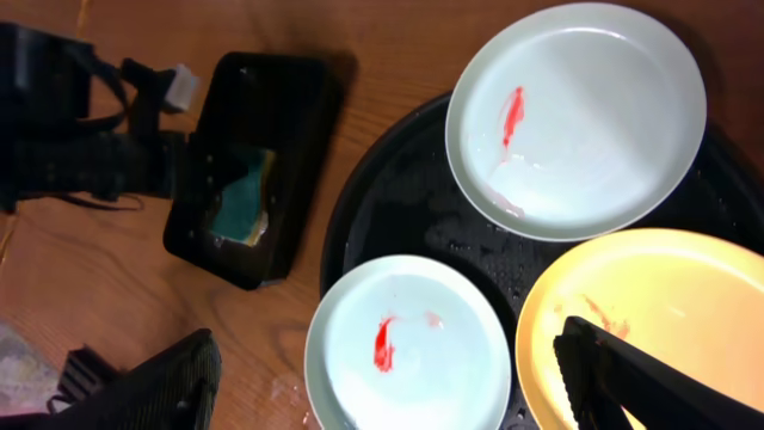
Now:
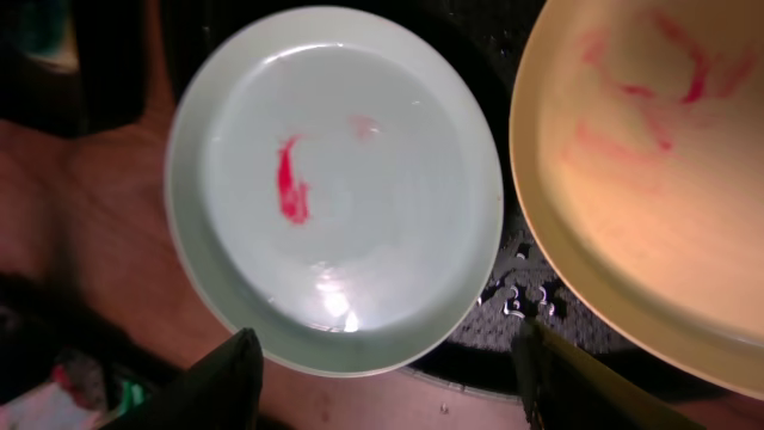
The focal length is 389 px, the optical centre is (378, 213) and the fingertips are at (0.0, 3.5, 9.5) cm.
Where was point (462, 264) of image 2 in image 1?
[485, 414]
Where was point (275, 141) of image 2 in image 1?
[379, 318]
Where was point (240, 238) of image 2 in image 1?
[343, 375]
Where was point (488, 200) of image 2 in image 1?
[502, 377]
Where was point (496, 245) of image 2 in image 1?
[505, 404]
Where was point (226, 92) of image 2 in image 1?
[355, 285]
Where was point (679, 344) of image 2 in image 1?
out of view
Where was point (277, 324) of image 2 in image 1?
out of view
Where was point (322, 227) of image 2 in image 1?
[398, 376]
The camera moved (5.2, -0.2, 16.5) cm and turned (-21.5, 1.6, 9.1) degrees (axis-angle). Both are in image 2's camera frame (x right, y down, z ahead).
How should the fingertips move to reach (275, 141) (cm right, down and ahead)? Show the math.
Same point in image 1: (379, 318)
Lens distortion: small
Without the rotation = (379, 318) rotated by (21.5, -1.6, -9.1) degrees = (373, 169)
Disparity in x = 373 - 275 = 98 px
Pixels from centre = 373 - 378 = -5 px
Depth = (focal length * move right - pixels from centre * move ahead) / disparity = (389 * 5.2 - (-5) * 16.5) / 98 = (2022.8 - (-82.5)) / 98 = 2105.3 / 98 = 21.5 cm
Right of the camera = (x - centre x) * depth / focal length = (275 - 378) * 21.5 / 389 = -5.7 cm
Down from the camera = (y - centre y) * depth / focal length = (141 - 213) * 21.5 / 389 = -4.0 cm
From the fingertips = (right, down, depth) - fingertips = (-5.7, -4.0, 21.5) - (0.0, 3.5, 9.5) = (-5.7, -7.5, 12.0) cm
Between the fingers? no
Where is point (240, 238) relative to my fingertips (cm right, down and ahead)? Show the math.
Same point in image 1: (343, 375)
Lens distortion: small
Without the rotation = (343, 375) rotated by (21.5, -1.6, -9.1) degrees = (348, 225)
Disparity in x = 348 - 240 = 108 px
Pixels from centre = 348 - 378 = -30 px
Depth = (focal length * move right - pixels from centre * move ahead) / disparity = (389 * 5.2 - (-30) * 16.5) / 108 = (2022.8 - (-495)) / 108 = 2517.8 / 108 = 23.3 cm
Right of the camera = (x - centre x) * depth / focal length = (240 - 378) * 23.3 / 389 = -8.3 cm
Down from the camera = (y - centre y) * depth / focal length = (238 - 213) * 23.3 / 389 = 1.5 cm
From the fingertips = (right, down, depth) - fingertips = (-8.3, 1.5, 23.3) - (0.0, 3.5, 9.5) = (-8.3, -2.0, 13.8) cm
Between the fingers? no
